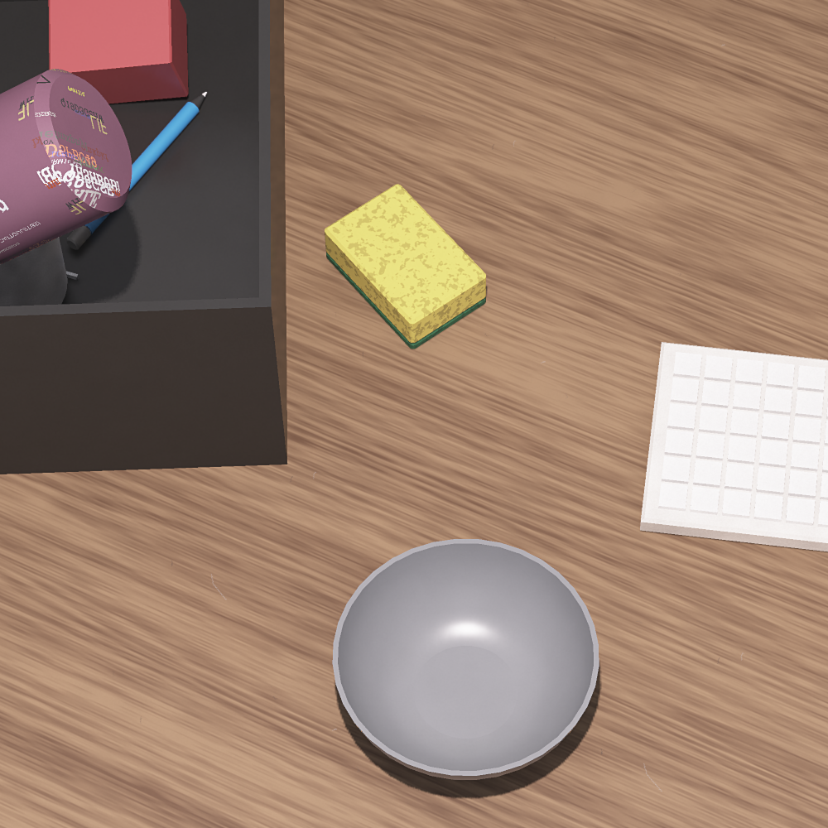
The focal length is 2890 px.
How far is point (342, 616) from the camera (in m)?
1.652
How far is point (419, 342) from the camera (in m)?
1.806
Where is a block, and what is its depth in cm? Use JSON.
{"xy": [122, 46], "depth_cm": 186.0}
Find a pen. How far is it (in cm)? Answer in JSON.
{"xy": [145, 161], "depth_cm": 187.6}
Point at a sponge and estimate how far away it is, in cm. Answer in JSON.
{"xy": [405, 266], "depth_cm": 180.5}
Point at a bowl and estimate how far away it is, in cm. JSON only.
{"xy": [465, 658], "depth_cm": 168.8}
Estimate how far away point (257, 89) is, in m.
1.918
